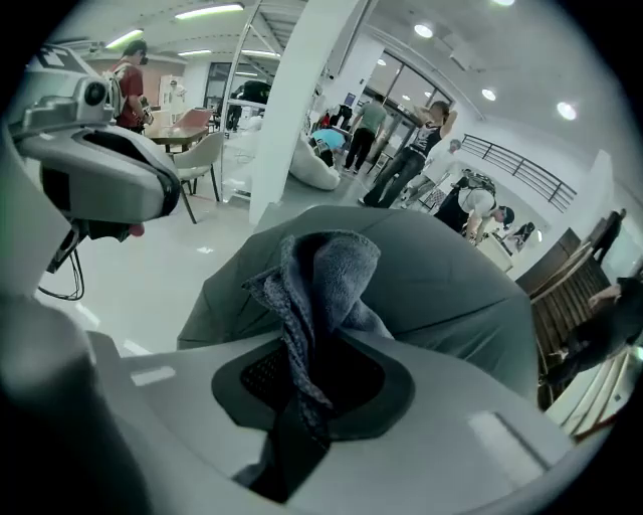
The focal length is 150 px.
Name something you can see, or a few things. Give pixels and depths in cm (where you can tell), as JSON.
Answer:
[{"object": "umbrella", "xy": [452, 287]}, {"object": "cloth", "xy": [324, 277], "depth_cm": 9.2}]

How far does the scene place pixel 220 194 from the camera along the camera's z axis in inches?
56.46

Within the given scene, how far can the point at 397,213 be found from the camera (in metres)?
0.215

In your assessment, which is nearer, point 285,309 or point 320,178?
point 285,309

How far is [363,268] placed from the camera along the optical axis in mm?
90

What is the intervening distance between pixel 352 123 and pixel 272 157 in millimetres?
5405

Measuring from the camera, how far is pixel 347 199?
6.575ft

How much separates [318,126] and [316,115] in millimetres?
410

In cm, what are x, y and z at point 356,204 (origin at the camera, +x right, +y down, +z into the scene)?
(51.0, -65.5, 200.6)

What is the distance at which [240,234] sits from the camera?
1.320m

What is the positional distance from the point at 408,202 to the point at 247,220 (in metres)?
3.623

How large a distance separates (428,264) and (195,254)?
1.459 m

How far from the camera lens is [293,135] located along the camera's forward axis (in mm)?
894

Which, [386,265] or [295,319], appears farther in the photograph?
[386,265]

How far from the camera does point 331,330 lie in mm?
88

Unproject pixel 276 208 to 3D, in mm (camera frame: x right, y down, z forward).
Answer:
(-368, -381, 1276)

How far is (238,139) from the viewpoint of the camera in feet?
4.218

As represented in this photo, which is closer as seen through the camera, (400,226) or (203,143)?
(400,226)
